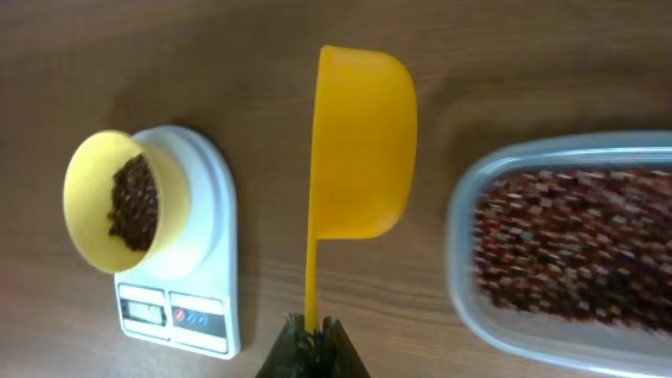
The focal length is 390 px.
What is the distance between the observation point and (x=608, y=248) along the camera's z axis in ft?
0.748

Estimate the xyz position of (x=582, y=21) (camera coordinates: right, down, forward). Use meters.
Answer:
(0.164, -0.111, 0.264)

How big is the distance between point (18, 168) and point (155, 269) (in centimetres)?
30.9

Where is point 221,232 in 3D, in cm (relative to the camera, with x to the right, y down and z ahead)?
(-10.5, 4.0, 34.6)

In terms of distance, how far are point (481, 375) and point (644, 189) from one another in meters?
0.168

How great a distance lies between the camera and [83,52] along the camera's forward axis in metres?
0.447

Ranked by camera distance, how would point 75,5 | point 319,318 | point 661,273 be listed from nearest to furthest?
1. point 661,273
2. point 319,318
3. point 75,5

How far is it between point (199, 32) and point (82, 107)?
19.1cm

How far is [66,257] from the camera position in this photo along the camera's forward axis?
1.526ft

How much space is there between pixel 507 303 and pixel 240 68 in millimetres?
299

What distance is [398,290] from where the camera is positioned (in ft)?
1.020

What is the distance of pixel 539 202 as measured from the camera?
23.5 cm

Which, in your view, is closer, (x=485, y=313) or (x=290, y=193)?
(x=485, y=313)

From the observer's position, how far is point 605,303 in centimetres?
23.0

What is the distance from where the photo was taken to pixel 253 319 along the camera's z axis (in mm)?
363

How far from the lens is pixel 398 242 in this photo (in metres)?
0.311

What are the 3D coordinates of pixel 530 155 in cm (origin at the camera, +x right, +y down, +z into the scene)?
(10.2, -1.7, 20.7)

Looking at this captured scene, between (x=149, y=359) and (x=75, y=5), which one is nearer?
(x=149, y=359)

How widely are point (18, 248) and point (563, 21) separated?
0.666 meters

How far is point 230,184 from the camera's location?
0.352 meters

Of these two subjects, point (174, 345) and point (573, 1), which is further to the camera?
point (174, 345)

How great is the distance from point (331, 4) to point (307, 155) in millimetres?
131

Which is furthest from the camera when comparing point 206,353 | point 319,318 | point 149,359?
point 149,359
